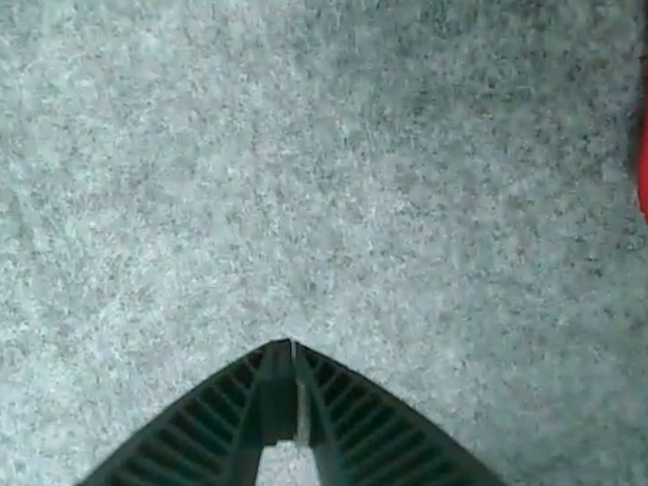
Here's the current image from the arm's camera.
the depth at the point at (355, 447)? Give it in cm. Answer in JSON.
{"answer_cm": 9.9}
depth of the point at (58, 100)
Give it in cm. Answer in JSON.
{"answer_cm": 20.5}
Looking at this photo, is the point at (336, 390) or the point at (9, 349) farther from where the picture was taken? Answer in JSON.
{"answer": "point at (9, 349)"}
How far is the point at (58, 404) from me, looking through this camera? Give it in cm. Answer in JSON.
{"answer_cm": 23.1}
depth of the point at (628, 443)
Give it in cm. Answer in JSON.
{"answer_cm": 21.9}
10cm: is the point at (401, 62) farther than that from the camera? Answer in JSON.
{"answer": true}
Tell me the distance between the point at (355, 447) and the point at (9, 349). Give it in cm. Answer in JSON.
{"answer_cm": 17.1}
